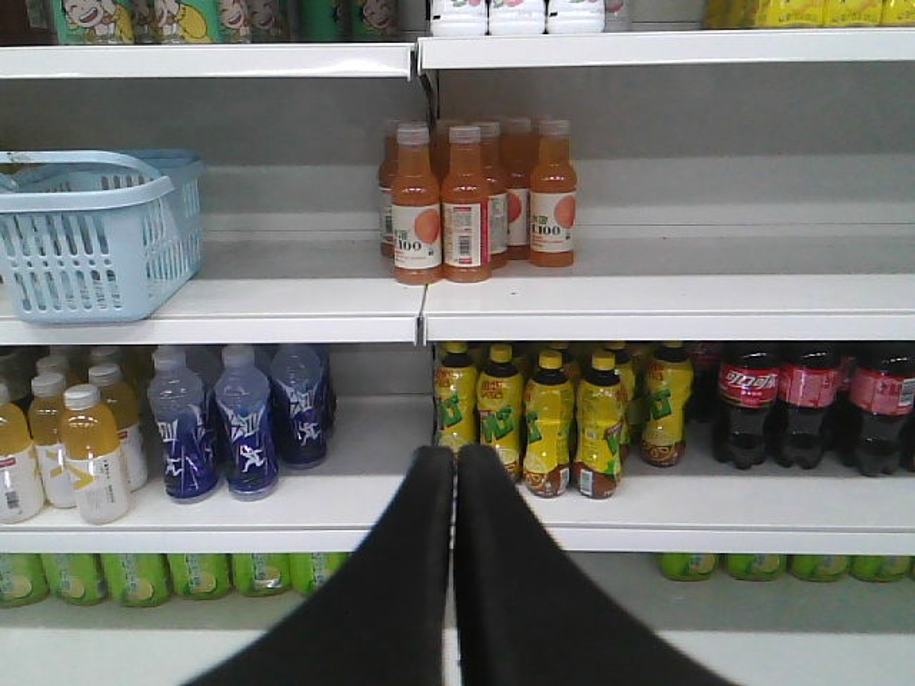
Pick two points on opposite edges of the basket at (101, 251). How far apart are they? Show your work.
Physical size ≈ 19.0 cm
Edge pixels: (101, 152), (101, 322)
Size in the image = 322 - 152 = 170 px
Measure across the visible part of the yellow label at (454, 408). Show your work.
Physical size ≈ 5.4 cm
Edge pixels: (436, 408), (473, 408)
Size in the image = 473 - 436 = 37 px
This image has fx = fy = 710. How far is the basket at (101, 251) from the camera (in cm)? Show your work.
Depth = focal length * physical size / size in the image = 710 * 19.0 / 170 = 79.4 cm
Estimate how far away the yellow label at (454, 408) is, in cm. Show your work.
Depth = focal length * physical size / size in the image = 710 * 5.4 / 37 = 103.6 cm
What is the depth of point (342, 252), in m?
1.074
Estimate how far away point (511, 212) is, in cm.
100.2
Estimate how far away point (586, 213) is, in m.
1.136
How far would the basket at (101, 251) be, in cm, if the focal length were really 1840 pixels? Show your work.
Depth = focal length * physical size / size in the image = 1840 * 19.0 / 170 = 205.6 cm
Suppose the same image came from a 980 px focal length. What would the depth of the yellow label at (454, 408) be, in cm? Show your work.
Depth = focal length * physical size / size in the image = 980 * 5.4 / 37 = 143.0 cm
